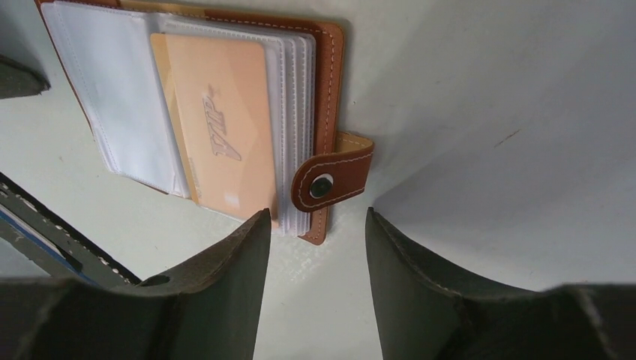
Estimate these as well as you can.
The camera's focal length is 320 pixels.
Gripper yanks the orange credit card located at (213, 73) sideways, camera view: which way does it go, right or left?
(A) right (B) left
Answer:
(A)
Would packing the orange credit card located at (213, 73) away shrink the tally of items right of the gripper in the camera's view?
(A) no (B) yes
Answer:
(A)
